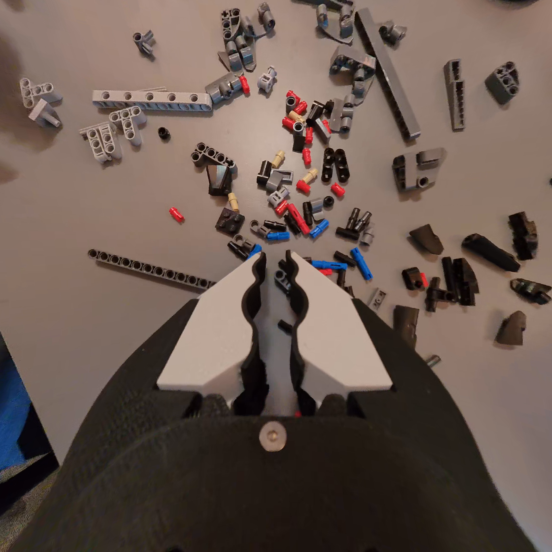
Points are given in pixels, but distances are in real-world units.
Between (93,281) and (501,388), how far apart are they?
291 millimetres

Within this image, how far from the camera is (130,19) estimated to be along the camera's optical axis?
179mm

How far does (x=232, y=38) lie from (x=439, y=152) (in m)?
0.169

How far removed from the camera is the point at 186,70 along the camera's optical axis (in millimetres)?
175

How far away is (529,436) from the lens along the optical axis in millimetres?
151

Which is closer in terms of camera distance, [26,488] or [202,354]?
[202,354]

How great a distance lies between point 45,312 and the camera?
0.546 feet

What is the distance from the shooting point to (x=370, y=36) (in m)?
0.165

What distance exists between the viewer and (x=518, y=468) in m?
0.150

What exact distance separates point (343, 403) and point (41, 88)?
0.905 feet

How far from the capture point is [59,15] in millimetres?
181

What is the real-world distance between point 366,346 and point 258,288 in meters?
0.051

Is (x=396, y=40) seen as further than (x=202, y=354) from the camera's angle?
Yes

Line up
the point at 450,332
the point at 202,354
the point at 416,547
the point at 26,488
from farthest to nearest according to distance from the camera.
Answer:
the point at 26,488
the point at 450,332
the point at 202,354
the point at 416,547

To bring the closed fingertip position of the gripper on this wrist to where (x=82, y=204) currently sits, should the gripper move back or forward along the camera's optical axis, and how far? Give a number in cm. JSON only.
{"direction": "forward", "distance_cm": 1.9}

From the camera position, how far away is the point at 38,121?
16.6cm

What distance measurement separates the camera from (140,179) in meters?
0.171

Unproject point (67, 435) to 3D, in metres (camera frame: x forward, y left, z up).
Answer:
(0.160, 0.144, -0.110)

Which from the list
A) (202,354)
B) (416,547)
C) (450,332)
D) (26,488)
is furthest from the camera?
(26,488)

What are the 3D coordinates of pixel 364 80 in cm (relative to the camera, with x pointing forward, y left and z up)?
(16.9, -6.4, 14.3)

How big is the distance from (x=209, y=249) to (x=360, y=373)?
0.433 ft

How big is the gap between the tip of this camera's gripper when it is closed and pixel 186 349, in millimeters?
93

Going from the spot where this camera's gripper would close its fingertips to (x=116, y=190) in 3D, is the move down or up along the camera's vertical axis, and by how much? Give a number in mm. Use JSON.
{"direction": "up", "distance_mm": 49}

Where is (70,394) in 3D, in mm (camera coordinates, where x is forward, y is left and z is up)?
(162, 143, -83)

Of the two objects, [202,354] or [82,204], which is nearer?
[202,354]

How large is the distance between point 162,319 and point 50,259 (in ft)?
0.309

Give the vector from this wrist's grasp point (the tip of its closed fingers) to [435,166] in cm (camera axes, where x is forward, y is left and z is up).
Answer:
(1.1, -11.2, 6.3)
